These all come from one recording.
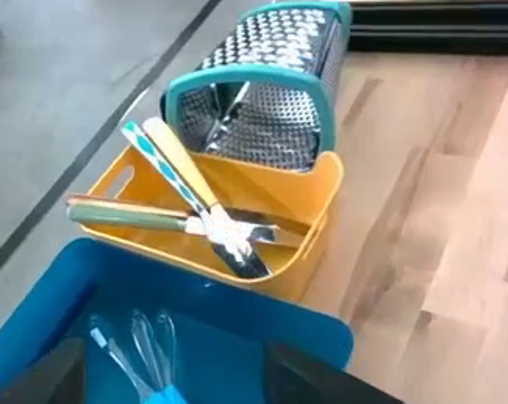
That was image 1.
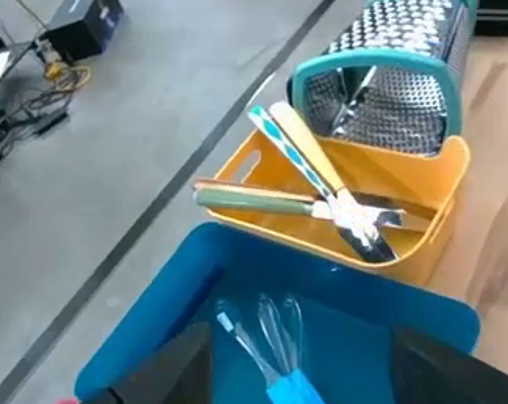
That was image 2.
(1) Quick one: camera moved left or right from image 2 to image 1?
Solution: right
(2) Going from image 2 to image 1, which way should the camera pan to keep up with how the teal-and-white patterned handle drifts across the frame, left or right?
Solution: left
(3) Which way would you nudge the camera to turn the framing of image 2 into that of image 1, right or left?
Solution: right
